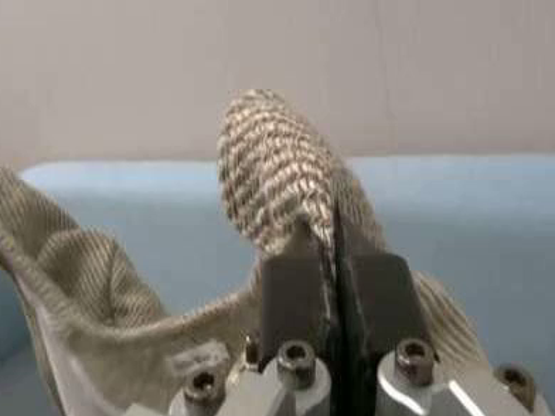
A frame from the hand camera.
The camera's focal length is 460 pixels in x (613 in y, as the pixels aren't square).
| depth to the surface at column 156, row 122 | 1135 millimeters |
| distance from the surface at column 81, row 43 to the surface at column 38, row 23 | 175 millimeters |
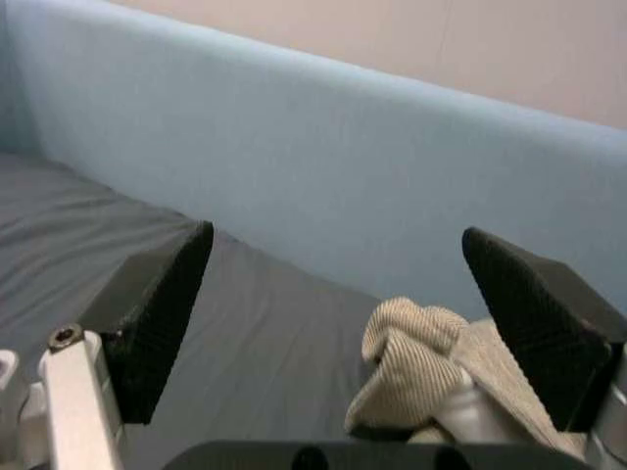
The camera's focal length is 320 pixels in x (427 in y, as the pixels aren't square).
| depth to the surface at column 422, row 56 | 757 millimeters |
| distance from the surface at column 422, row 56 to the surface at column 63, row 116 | 974 millimeters |
